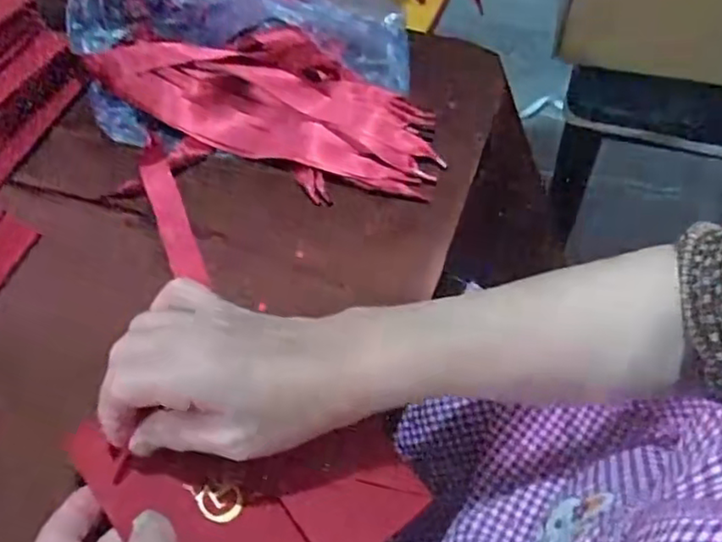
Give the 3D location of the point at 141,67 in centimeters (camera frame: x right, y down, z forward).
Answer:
(-17.2, -16.0, 51.6)

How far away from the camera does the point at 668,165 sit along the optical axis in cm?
65.7

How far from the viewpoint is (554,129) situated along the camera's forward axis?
1.27m

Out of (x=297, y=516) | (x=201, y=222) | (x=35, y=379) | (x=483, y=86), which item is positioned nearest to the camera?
(x=297, y=516)

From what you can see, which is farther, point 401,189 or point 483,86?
point 483,86

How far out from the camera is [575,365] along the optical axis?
34.7 cm

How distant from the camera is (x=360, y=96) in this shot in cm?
50.4

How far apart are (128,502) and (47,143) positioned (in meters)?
0.31

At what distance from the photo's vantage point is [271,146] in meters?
0.49

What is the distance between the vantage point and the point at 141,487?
323mm

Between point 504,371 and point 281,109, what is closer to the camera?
point 504,371

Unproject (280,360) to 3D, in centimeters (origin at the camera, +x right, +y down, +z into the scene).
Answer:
(-3.8, 4.2, 30.6)

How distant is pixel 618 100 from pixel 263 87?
353 mm

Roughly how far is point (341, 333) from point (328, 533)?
0.340 ft

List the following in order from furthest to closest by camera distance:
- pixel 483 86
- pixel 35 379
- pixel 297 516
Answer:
pixel 483 86 > pixel 35 379 > pixel 297 516

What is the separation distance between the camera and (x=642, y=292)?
1.153ft

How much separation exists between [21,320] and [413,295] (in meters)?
0.26

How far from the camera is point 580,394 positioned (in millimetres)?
352

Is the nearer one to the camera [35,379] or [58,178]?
[35,379]

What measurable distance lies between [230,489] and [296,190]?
22.1 cm

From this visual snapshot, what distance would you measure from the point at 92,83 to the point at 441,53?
289 millimetres

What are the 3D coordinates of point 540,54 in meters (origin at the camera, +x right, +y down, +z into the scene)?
(0.378, -0.457, 1.382)

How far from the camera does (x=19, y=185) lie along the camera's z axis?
486 millimetres
